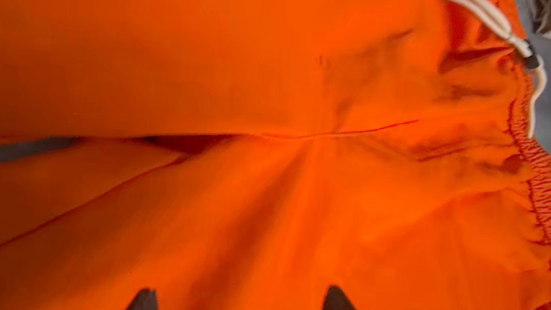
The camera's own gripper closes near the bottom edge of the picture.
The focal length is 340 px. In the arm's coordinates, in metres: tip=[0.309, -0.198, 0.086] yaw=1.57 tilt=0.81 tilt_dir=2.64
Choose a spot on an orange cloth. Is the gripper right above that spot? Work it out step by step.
Orange cloth: pixel (197, 15)
Where the gripper would land: (176, 268)
Error right in the image ≈ 0.004 m
Error up in the image ≈ 0.109 m
Image right, in the arm's axes = (cos(yaw), sin(yaw)) = (cos(1.57), sin(1.57)) = (0.001, 1.000)
Image up, in the arm's axes = (-sin(yaw), cos(yaw)) = (-1.000, 0.001)
Move = error right × image right + error up × image up = 0.004 × (0.001, 1.000) + 0.109 × (-1.000, 0.001) = (-0.109, 0.004) m
Goal = tip + move = (0.309, -0.198) + (-0.109, 0.004) = (0.200, -0.194) m
Distance to move = √((-0.109)² + 0.004²) = 0.109 m
Lined up (within 0.02 m)? 0.109 ≥ 0.02, so no
